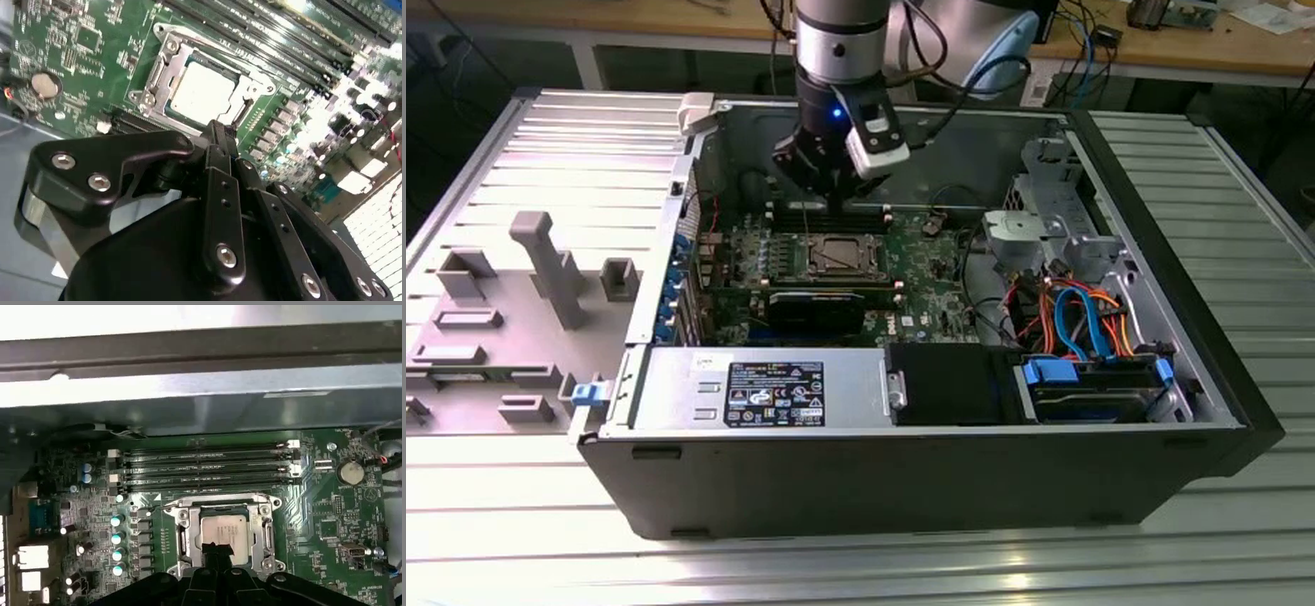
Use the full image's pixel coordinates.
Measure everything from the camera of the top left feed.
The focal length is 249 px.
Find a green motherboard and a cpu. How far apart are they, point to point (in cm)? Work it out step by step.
Green motherboard: pixel (75, 56), depth ≈ 18.8 cm
Cpu: pixel (201, 94), depth ≈ 19.3 cm
Gap in the image plane ≈ 10.0 cm
Depth gap = 19.3 − 18.8 = 0.5 cm
Straight-line distance = √(gap in the image plane² + depth gap²) = √(10.0² + 0.5²) = 10.0 cm
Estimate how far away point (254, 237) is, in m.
0.085
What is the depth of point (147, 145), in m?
0.097
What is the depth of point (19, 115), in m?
0.208
